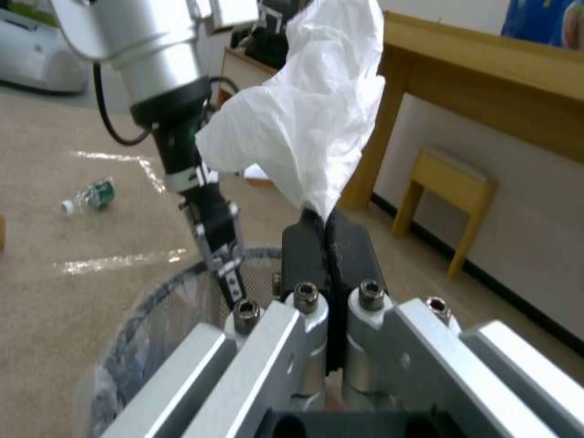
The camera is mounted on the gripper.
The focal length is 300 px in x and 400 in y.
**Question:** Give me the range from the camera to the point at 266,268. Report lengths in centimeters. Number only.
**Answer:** 32.4

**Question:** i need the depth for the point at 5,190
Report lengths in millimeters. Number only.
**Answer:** 853

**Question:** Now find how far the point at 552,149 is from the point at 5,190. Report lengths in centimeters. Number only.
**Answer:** 201.6

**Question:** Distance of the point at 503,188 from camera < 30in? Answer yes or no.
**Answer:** No

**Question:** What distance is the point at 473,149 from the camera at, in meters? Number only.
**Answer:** 1.566

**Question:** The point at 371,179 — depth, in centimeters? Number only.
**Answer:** 188.6

